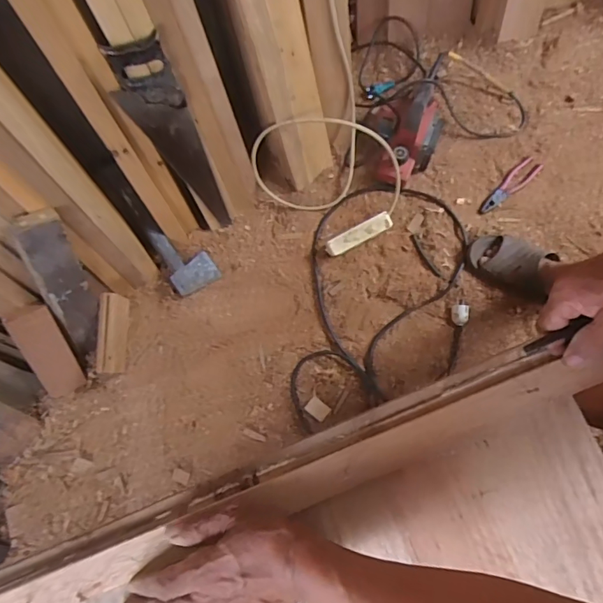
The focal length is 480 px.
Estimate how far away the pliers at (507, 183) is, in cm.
114.2
